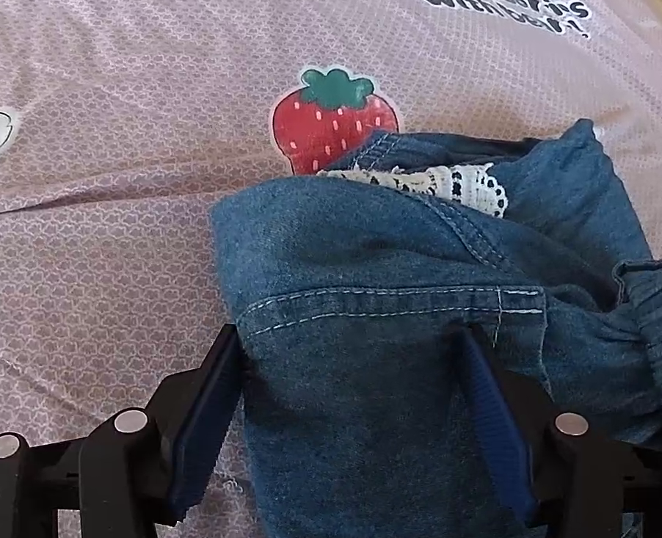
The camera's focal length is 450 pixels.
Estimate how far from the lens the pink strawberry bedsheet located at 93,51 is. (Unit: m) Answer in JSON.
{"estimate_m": 0.164}

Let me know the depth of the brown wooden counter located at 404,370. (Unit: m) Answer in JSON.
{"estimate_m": null}

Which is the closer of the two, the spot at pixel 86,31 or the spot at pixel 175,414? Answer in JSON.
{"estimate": "spot at pixel 175,414"}

